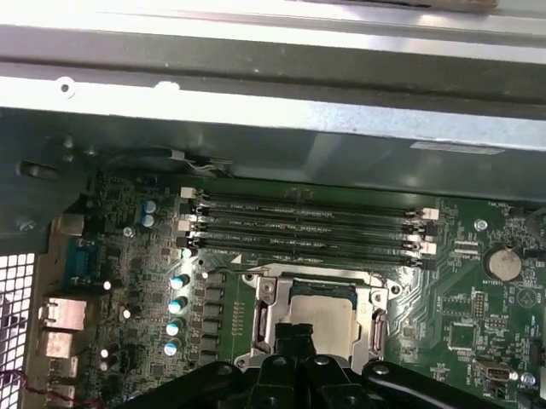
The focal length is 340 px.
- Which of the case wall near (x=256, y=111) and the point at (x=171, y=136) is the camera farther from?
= point at (x=171, y=136)
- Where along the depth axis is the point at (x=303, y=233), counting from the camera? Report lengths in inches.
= 8.6
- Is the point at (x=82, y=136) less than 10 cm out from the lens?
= No
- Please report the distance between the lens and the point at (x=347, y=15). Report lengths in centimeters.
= 25.2
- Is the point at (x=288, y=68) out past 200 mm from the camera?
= No
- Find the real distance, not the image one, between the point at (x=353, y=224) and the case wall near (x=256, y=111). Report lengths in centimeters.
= 15.8
